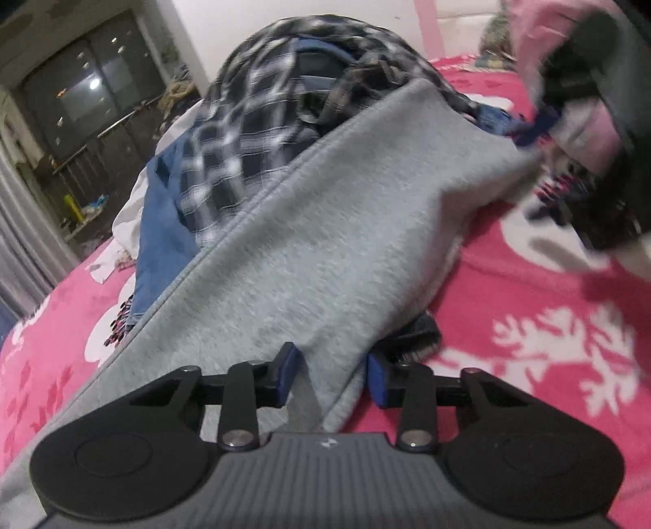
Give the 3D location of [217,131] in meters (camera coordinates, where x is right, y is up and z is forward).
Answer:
(-0.131, 0.175, 0.312)

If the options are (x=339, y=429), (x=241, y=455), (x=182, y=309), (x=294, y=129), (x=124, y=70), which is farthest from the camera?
(x=124, y=70)

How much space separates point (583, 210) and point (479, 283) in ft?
0.278

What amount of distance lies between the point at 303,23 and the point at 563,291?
383 mm

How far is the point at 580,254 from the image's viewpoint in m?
0.168

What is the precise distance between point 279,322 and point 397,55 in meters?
0.369

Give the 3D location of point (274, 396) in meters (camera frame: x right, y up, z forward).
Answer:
(-0.018, -0.039, 0.094)

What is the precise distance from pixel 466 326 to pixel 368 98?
242 mm

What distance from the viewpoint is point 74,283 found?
41.8 cm

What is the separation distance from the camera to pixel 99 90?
191.4cm

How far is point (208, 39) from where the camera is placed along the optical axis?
1.124m

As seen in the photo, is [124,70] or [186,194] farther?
[124,70]

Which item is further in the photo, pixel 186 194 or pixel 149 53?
pixel 149 53

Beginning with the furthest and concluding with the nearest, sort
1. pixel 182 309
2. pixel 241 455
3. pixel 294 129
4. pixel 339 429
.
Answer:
1. pixel 294 129
2. pixel 182 309
3. pixel 339 429
4. pixel 241 455

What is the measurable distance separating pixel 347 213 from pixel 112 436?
15.7cm

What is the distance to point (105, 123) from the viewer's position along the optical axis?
6.890 ft

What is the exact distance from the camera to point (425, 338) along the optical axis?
14.7 centimetres

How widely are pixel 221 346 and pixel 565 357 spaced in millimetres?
183

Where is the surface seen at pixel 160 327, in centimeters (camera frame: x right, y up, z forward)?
(-9.1, -2.6, 14.6)

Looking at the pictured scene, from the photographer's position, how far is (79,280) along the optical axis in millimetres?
419

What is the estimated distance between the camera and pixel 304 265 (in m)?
0.163

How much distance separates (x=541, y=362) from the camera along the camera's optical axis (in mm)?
126

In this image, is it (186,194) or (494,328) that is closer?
(494,328)
